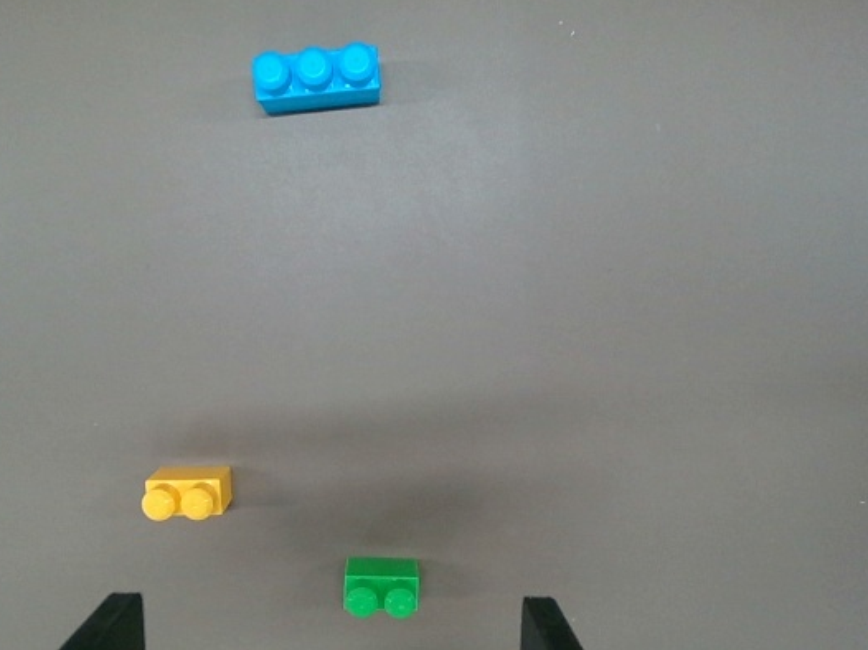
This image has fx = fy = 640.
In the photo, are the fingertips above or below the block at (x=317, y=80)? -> below
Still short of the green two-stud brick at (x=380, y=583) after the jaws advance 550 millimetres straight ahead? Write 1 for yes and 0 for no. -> 0
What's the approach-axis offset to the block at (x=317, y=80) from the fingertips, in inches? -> 12.9 inches
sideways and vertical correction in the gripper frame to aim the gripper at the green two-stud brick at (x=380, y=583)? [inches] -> 0.5 inches right, then 5.9 inches down
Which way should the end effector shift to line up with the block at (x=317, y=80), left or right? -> left
